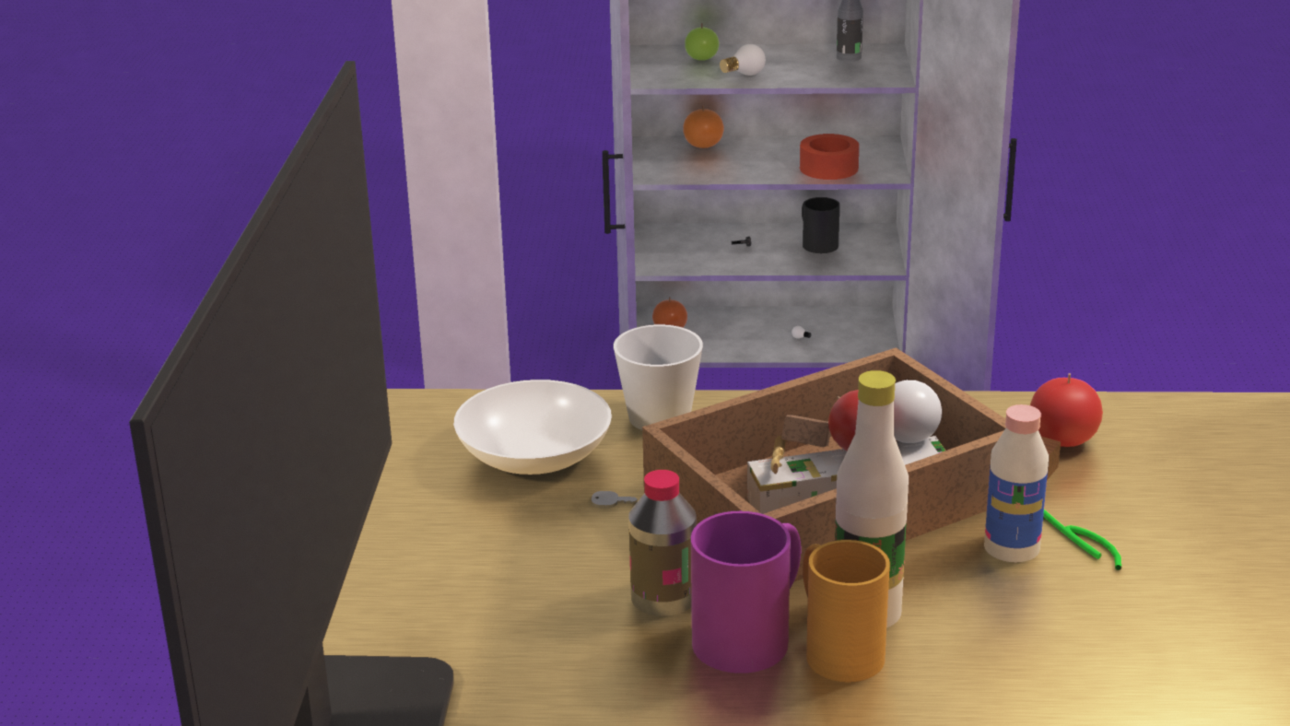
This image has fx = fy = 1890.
- More than 360 centimetres between the camera and the bottle @ x=661, y=546? Write 1 for yes and 0 for no.
- 0
- Estimate the real-world distance between the ball @ x=915, y=412 and the bottle @ x=661, y=546. No need to be exact. Don't use digits.
- thirty-one centimetres
- What's the as-the-crow-flies distance from the key @ x=610, y=499 to the surface at x=636, y=699? No need to be exact. Don't use digits.
- thirty centimetres
- Depth comparison between the key @ x=610, y=499 and the surface at x=207, y=251: which is farther?
- the surface at x=207, y=251
